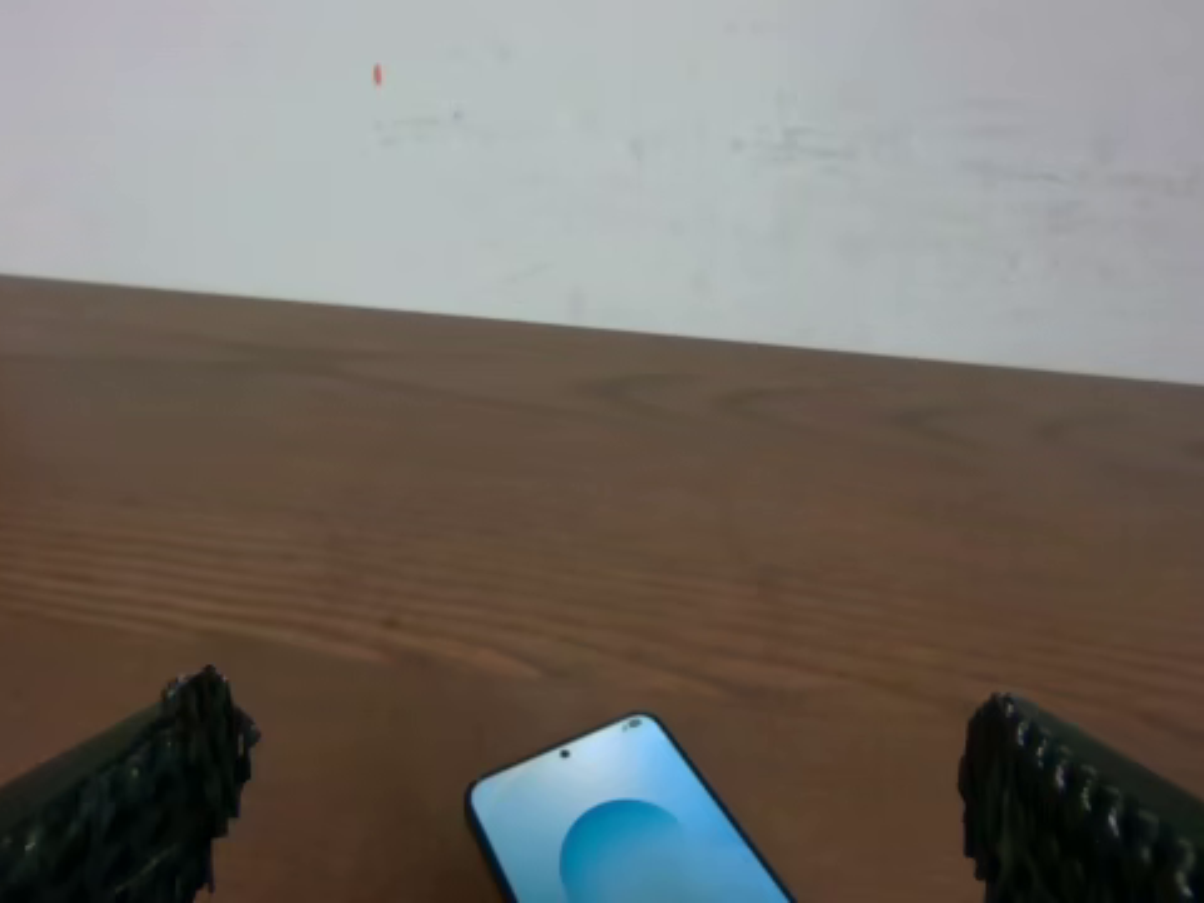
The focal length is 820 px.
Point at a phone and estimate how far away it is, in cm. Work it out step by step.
Pixel: (600, 818)
Endpoints: (467, 807), (723, 807)
Size in pixels = 723 - 467 = 256 px
Physical size ≈ 8.3 cm
Depth = focal length * physical size / size in pixels = 820 * 8.3 / 256 = 26.6 cm
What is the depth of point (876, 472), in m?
0.471
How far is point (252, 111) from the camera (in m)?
0.552
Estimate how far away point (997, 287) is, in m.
0.587
